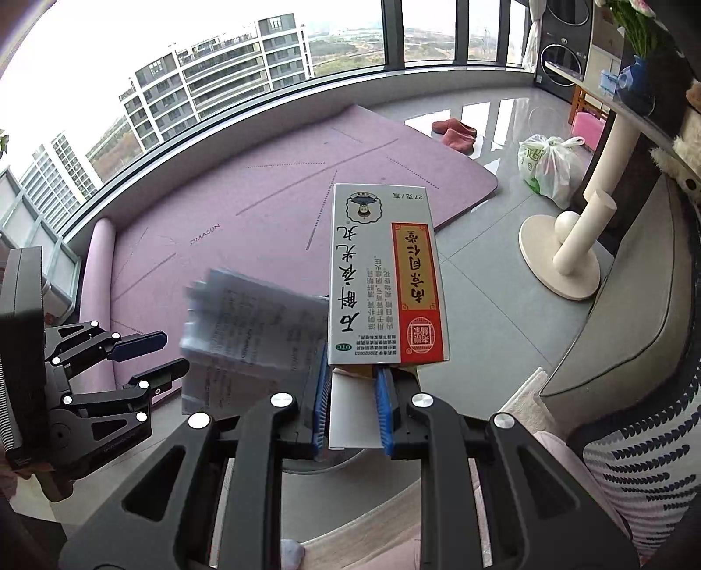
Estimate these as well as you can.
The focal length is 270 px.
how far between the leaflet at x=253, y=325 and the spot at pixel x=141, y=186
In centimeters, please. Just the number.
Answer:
126.4
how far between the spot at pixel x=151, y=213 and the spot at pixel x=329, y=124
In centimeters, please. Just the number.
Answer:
99.1
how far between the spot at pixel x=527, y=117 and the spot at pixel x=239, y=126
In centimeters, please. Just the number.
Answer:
182.4
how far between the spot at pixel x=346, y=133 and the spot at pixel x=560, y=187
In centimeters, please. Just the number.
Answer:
95.8
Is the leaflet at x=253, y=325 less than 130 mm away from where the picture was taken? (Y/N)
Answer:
N
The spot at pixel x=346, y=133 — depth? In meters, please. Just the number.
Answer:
1.141
